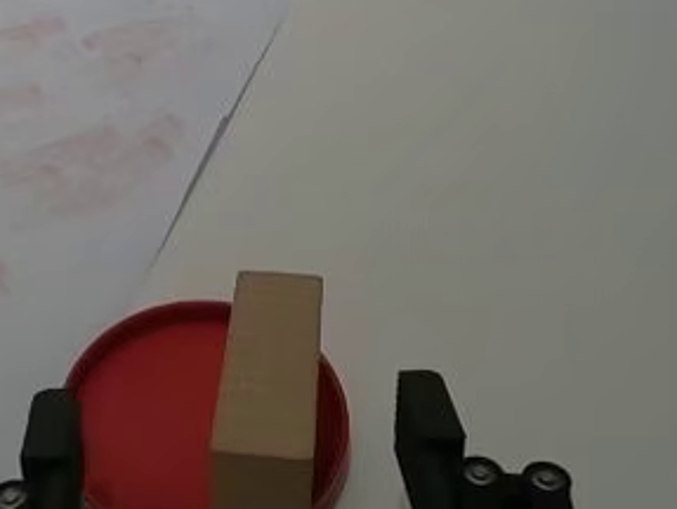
### what is distance of the point at (366, 184) to the camera
(in metres)
0.28 m

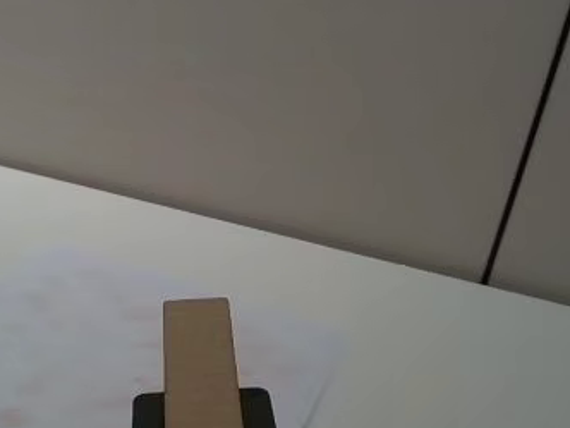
### what is distance of the point at (546, 299) to the camera
(in metres)
0.47 m

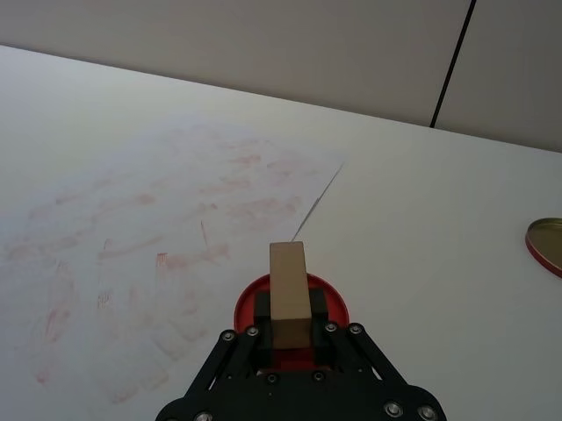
### what is distance of the point at (94, 253) to the camera
(in metres)
0.24 m

